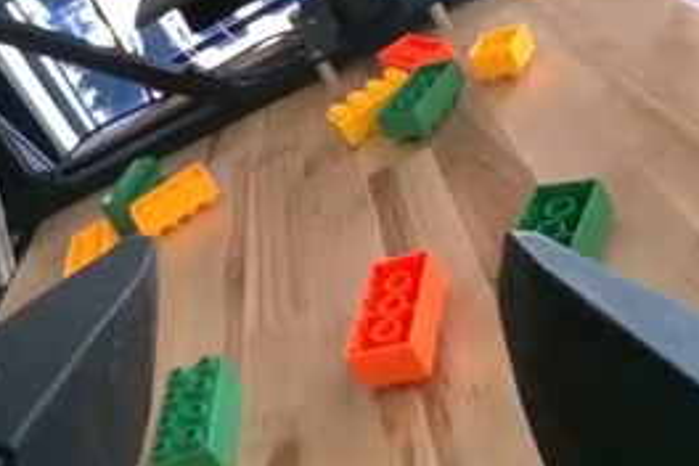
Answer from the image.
**please estimate depth for the yellow-orange block at (184, 194)
1. 45.4 cm
2. 131.0 cm
3. 92.0 cm
4. 64.6 cm**
4

**Tell me the width of the orange block at (390, 342) in the real world.
1. 3.6 cm
2. 0.8 cm
3. 1.7 cm
4. 0.4 cm**
1

